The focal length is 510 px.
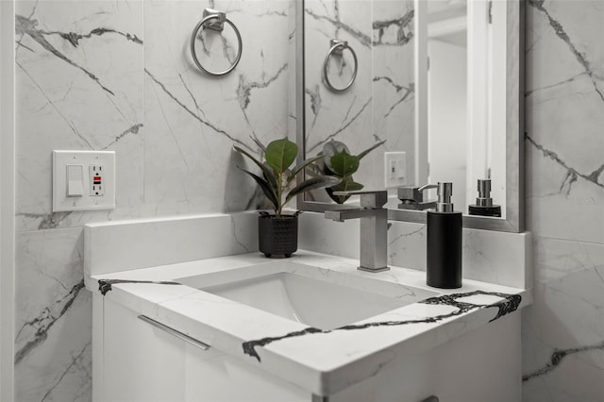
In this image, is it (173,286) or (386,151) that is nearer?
(173,286)

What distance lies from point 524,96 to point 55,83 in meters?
0.98

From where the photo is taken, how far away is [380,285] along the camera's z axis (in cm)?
110

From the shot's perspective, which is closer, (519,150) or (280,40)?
(519,150)

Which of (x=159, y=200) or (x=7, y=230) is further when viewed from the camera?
(x=159, y=200)

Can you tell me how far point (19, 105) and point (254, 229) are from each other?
0.66 metres

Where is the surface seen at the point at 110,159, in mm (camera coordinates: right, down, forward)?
(-441, -97, 1182)

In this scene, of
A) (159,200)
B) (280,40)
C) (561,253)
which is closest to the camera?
(561,253)

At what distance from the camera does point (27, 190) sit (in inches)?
42.3

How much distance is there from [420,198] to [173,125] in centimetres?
63

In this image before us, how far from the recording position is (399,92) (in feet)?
4.10

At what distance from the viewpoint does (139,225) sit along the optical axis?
3.98 ft

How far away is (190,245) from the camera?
130 cm

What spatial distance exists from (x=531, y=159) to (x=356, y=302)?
477mm

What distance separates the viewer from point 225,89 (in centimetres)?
138

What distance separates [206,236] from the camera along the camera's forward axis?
4.37 ft

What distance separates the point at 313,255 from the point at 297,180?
24 cm

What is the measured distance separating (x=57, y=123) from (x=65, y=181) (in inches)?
5.0

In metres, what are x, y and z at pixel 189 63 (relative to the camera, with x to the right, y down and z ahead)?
(-0.29, -0.35, 1.31)

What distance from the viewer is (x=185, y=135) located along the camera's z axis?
1.31 metres

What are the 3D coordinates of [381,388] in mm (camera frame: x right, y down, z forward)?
(114, 268, 732)

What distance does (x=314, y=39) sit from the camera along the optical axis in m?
1.46

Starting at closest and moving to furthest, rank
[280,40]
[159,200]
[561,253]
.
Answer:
[561,253] → [159,200] → [280,40]
